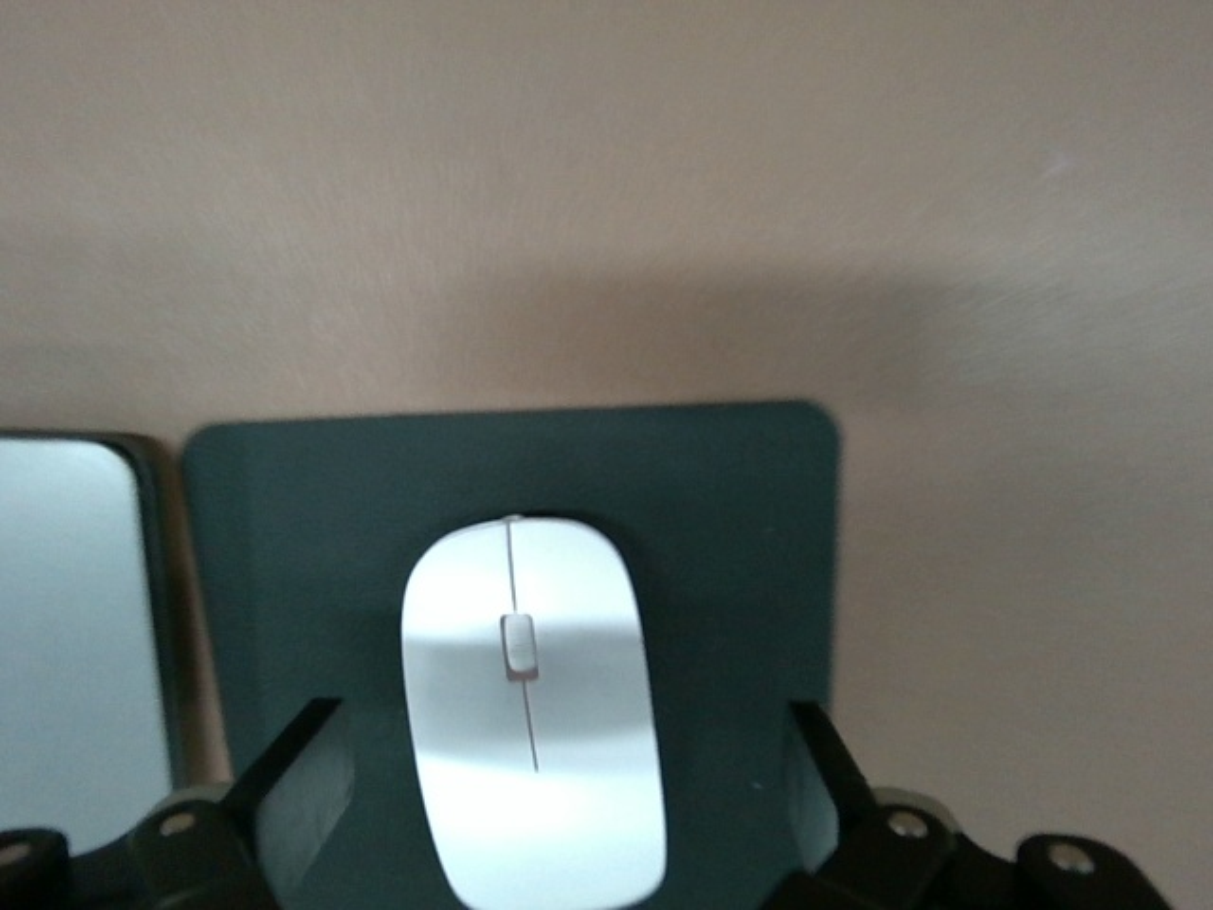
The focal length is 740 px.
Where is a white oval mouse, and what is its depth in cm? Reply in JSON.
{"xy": [535, 711], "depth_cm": 17.5}
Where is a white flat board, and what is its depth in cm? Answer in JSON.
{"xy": [67, 607], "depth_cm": 17.0}
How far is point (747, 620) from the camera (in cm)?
19.0
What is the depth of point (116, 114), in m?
0.16
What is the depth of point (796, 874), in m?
0.09
